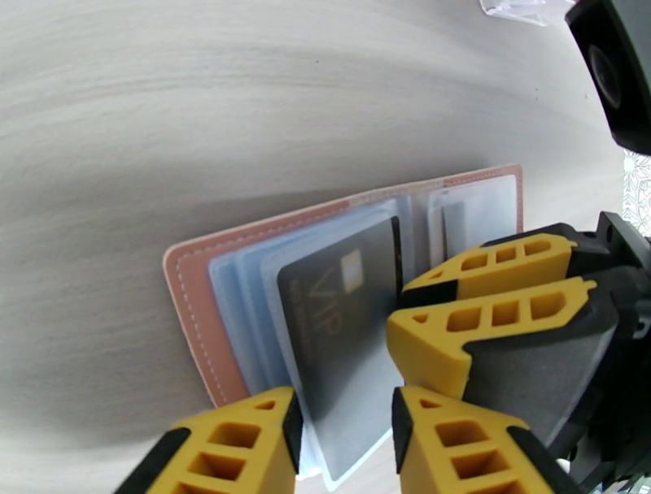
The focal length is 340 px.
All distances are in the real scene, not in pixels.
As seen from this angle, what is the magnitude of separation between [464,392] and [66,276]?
105mm

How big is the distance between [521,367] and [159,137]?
0.10 meters

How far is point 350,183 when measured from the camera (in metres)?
0.11

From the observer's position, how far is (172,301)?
8.4 centimetres

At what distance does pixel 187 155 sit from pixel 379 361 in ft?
0.29

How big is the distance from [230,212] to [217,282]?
0.79 inches

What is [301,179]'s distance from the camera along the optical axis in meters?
0.10

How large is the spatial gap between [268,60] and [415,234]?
7.4 cm

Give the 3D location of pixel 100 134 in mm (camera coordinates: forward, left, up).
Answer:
(66, 59, 27)

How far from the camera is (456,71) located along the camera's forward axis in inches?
5.23

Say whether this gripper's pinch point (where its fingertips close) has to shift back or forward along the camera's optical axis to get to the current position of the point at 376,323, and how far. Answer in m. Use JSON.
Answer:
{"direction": "forward", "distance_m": 0.019}

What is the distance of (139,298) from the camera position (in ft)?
0.26

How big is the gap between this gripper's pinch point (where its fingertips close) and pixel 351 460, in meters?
0.04

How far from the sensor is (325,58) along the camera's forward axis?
0.10 m

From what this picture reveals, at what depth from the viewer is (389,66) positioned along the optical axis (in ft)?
0.37

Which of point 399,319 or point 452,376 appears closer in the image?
point 452,376

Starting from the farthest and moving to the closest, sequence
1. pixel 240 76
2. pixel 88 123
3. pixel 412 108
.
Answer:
pixel 412 108
pixel 240 76
pixel 88 123

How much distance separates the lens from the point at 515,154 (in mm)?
169

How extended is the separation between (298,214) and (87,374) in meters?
0.08

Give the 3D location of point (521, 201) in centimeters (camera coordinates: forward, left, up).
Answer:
(15.9, -9.7, 2.1)

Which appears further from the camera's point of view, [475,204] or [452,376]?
[475,204]

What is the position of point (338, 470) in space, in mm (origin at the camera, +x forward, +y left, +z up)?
(109, -1, -89)

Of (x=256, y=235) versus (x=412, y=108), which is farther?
(x=412, y=108)

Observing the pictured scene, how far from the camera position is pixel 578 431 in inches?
2.72

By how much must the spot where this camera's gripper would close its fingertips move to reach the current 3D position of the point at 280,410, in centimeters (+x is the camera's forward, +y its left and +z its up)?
(-1.7, 1.5, 0.8)

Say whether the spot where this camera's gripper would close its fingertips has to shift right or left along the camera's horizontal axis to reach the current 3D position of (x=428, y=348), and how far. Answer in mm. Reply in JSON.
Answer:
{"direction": "right", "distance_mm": 21}

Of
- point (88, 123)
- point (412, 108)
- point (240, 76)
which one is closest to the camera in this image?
point (88, 123)
